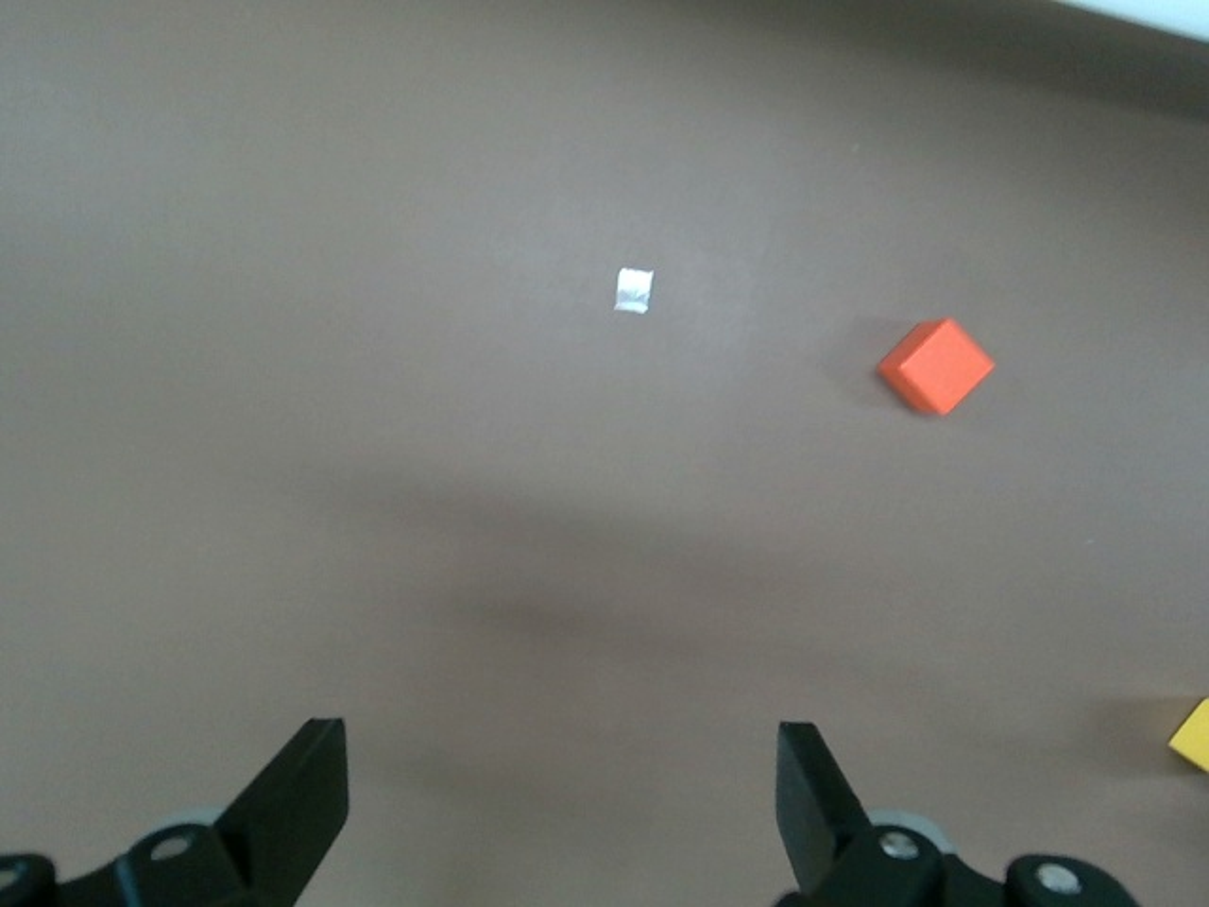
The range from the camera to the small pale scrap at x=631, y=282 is 55.5 cm.
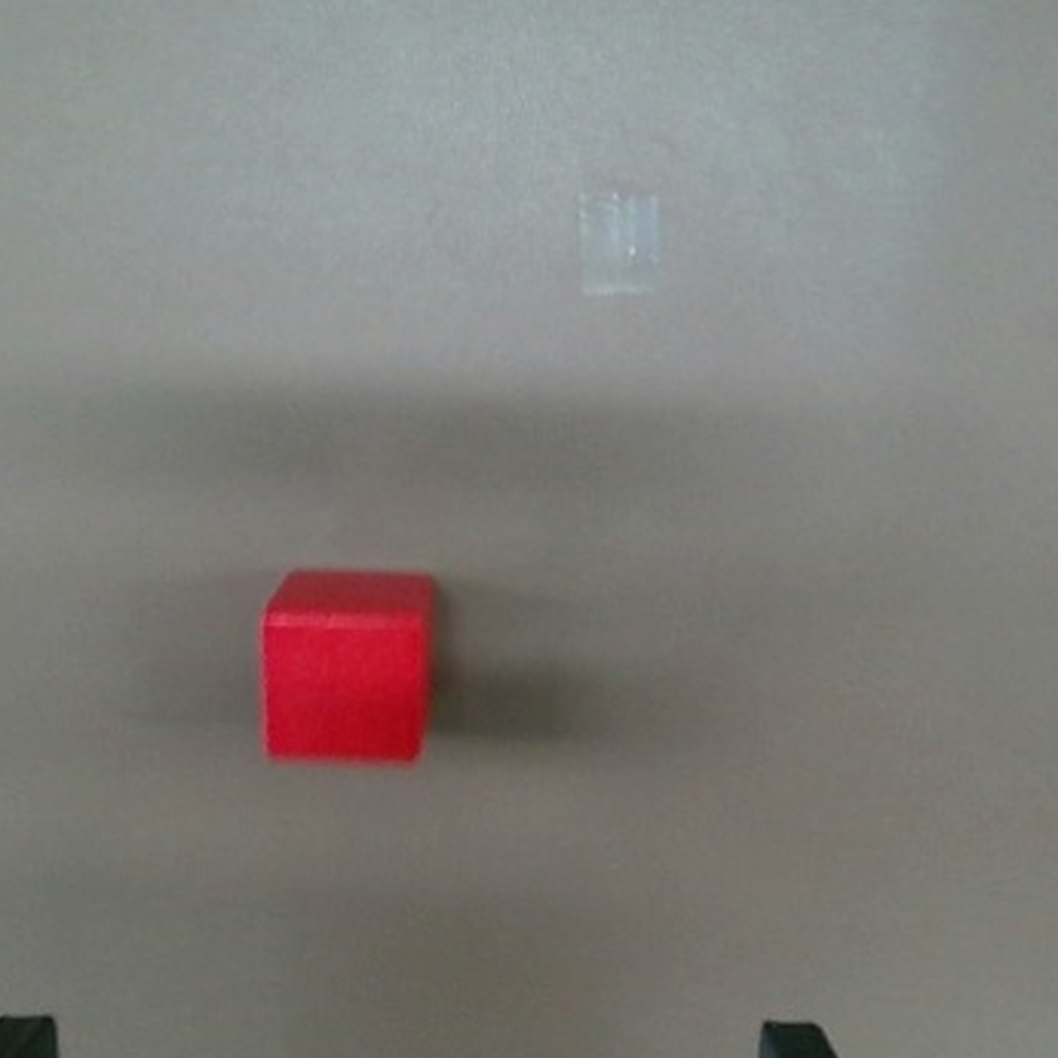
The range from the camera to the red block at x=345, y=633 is 35.8 cm.
